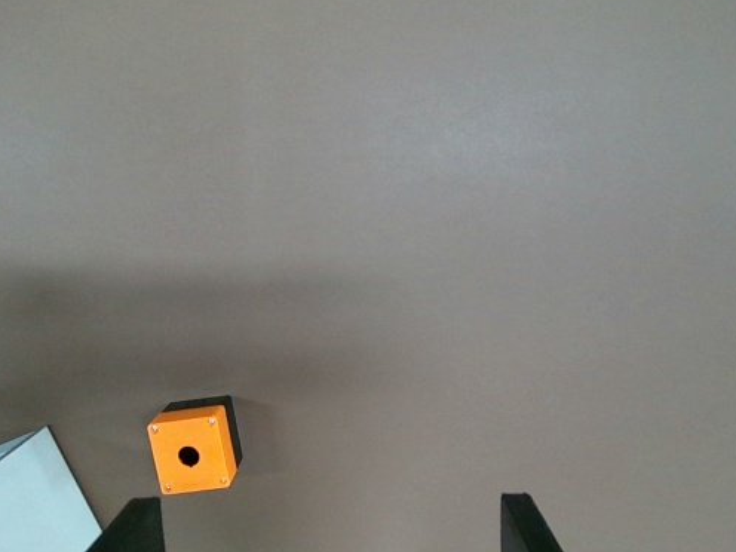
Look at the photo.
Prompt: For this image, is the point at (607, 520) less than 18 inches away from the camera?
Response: no

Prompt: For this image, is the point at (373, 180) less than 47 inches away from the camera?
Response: yes

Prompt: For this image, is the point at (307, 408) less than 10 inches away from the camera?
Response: no

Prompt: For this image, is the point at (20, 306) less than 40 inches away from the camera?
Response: yes

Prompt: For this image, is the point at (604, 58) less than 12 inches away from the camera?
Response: no

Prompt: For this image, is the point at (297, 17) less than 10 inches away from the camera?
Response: no

